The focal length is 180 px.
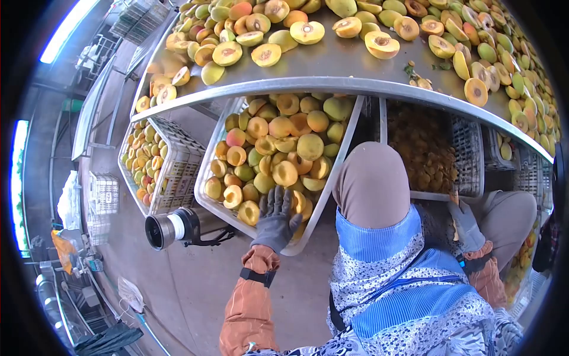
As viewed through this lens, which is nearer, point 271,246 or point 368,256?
point 368,256

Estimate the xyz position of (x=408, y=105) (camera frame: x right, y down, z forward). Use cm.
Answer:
(45.9, -30.6, 54.9)

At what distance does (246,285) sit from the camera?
299 mm

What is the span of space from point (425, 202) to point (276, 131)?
61.5 centimetres

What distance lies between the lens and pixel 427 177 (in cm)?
44.5

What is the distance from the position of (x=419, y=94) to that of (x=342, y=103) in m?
0.229

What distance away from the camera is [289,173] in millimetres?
434

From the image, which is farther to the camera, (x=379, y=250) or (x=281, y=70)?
(x=281, y=70)

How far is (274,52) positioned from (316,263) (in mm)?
729

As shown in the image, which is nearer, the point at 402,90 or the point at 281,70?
the point at 402,90

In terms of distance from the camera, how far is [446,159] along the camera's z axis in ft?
1.480

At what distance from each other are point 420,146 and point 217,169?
2.156ft

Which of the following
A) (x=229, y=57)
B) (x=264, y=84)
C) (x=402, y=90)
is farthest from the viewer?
(x=229, y=57)

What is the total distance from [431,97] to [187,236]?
0.690m

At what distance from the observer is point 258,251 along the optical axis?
1.082 ft

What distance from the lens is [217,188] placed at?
0.488 m

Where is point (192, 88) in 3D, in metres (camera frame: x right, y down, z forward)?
(-0.250, -0.243, 0.371)

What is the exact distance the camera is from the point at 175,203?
0.710 m

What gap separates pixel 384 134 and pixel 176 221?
61.6 cm

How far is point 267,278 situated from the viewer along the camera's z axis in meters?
0.334

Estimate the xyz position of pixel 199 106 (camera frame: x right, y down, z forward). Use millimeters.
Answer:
(-253, -216, 431)

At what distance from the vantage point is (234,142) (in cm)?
48.1

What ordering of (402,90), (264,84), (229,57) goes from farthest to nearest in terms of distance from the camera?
1. (229,57)
2. (264,84)
3. (402,90)
